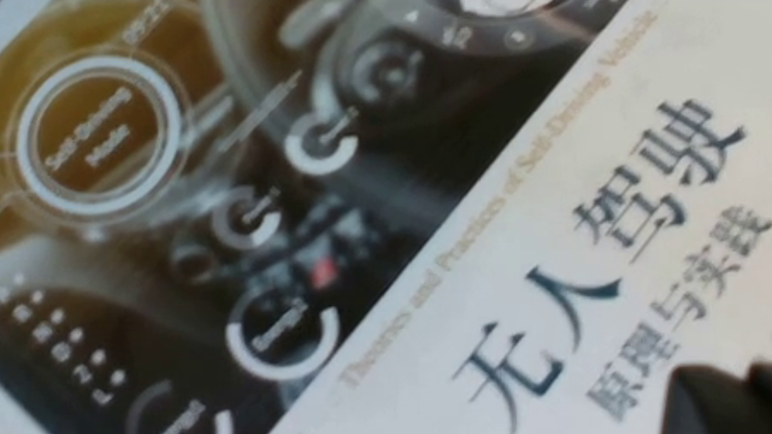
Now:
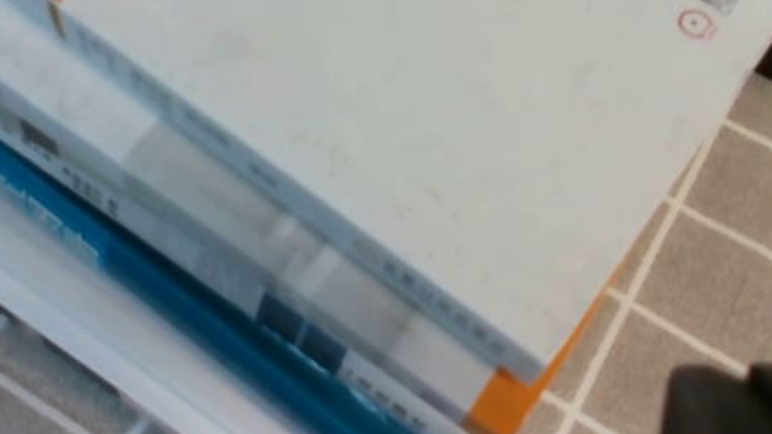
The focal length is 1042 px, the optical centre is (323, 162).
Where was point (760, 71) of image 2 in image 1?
out of view
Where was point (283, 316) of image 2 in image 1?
out of view
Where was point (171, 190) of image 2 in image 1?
out of view
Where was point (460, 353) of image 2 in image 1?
out of view
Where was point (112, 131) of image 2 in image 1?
out of view
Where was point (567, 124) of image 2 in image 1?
out of view
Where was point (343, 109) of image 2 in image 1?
out of view
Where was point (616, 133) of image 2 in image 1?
out of view
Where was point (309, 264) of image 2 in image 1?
out of view
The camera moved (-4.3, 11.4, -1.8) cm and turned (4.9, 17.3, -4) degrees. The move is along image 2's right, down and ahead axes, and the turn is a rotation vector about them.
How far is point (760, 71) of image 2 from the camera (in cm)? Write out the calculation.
In image 1: out of view, so can't triangulate
Estimated depth ≈ 36.4 cm
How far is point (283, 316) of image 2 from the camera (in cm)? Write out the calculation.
In image 1: out of view, so can't triangulate
Estimated depth ≈ 21.3 cm
